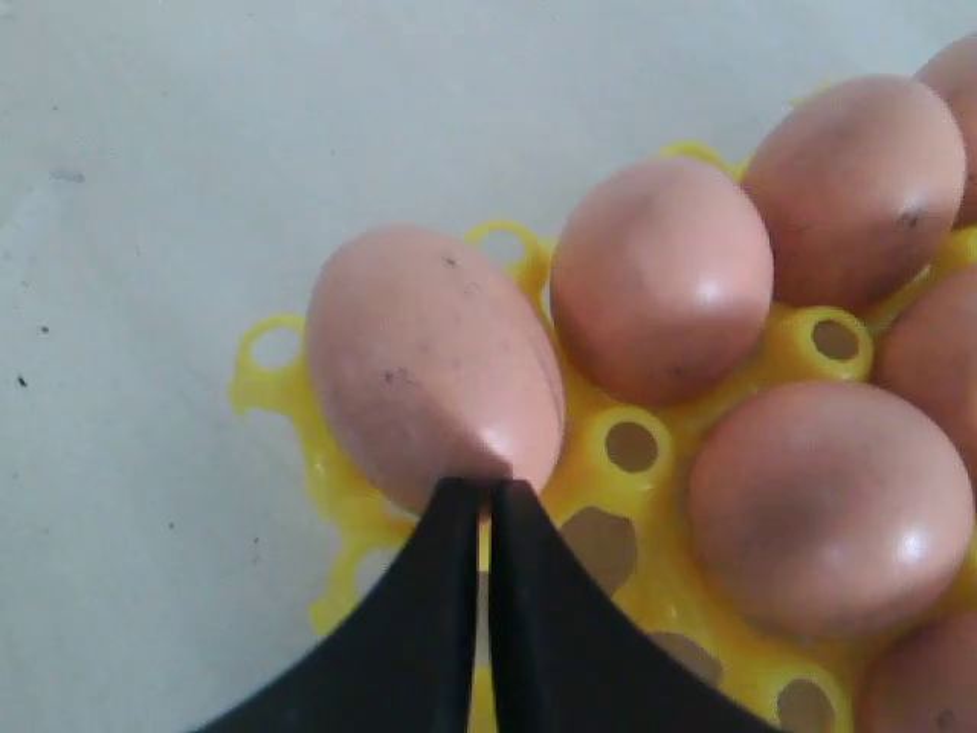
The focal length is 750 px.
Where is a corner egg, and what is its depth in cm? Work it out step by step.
Location: (429, 359)
Edges: (313, 385), (550, 343)
Size in pixels = √((550 - 313)² + (385 - 343)²) = 241 px
Real size ≈ 4.2 cm
Depth = focal length · real size / size in pixels = 750 · 4.2 / 241 = 13.1 cm
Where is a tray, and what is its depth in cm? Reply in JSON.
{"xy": [771, 344], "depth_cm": 15.1}
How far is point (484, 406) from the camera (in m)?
0.118
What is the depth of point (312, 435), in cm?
15.1
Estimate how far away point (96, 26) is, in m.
0.240
